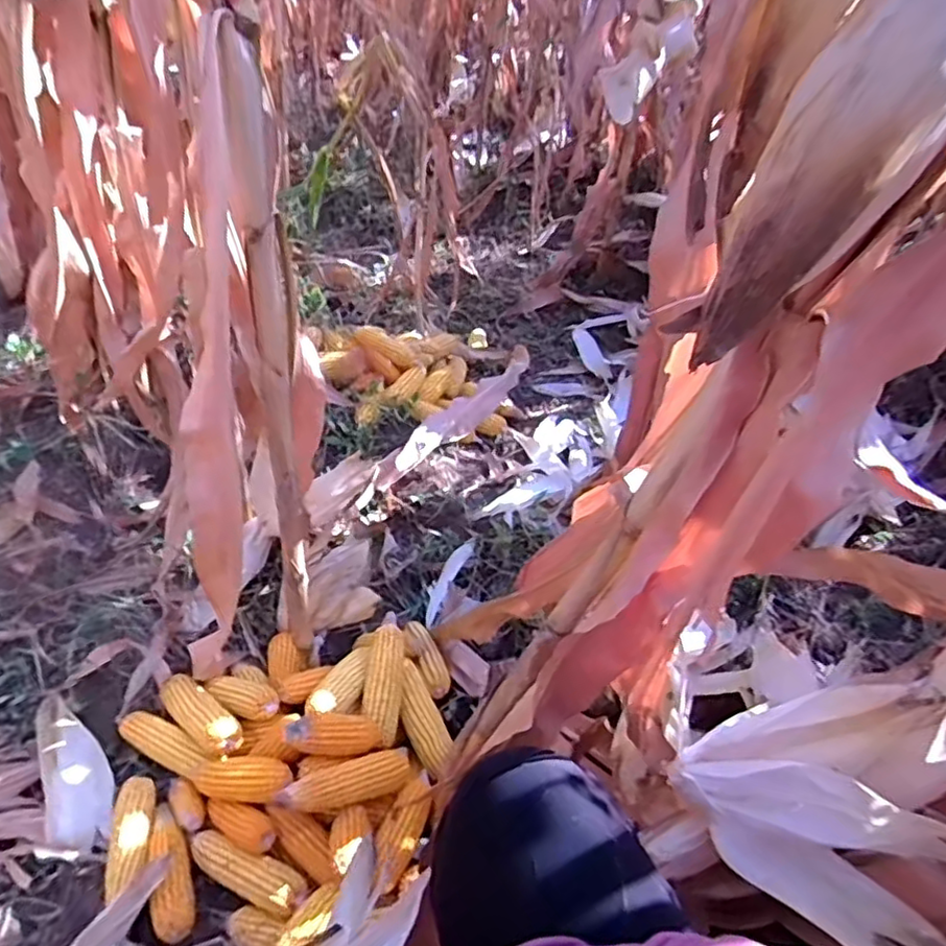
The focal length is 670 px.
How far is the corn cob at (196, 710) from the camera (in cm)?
95.3
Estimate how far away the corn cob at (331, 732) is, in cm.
87.0
